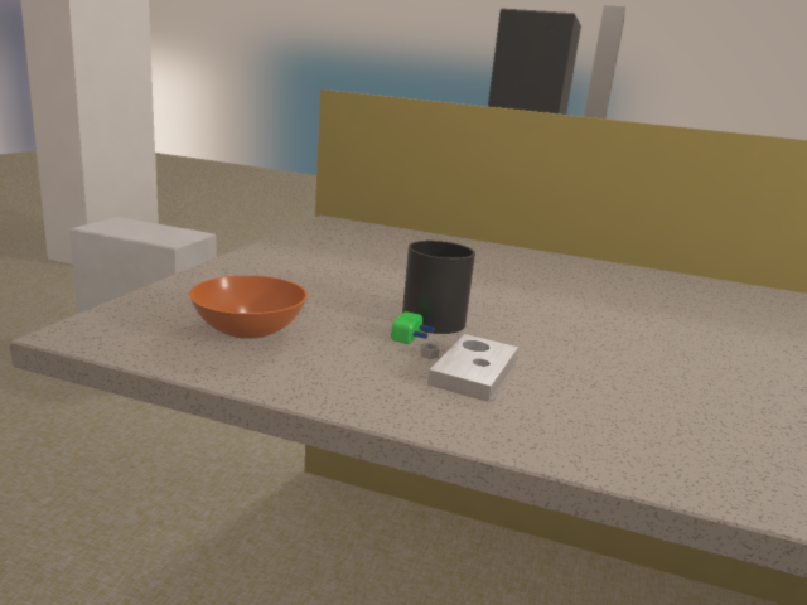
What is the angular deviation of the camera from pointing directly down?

about 70 deg

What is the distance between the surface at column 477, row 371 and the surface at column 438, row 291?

about 5.4 inches

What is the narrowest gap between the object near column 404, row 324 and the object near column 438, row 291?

about 0.3 inches

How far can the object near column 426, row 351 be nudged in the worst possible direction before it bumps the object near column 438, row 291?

about 2.0 inches

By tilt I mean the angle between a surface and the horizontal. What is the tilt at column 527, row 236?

about 90 deg

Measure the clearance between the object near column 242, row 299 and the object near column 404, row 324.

about 3.9 inches

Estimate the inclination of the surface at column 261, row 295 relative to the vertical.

about 35 deg

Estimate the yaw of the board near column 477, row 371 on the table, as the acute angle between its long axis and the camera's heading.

about 22 deg

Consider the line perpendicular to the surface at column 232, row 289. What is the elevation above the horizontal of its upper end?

about 28 deg

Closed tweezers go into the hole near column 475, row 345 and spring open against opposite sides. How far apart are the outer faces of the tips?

about 1.2 inches

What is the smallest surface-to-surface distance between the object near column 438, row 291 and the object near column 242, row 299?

about 4.7 inches

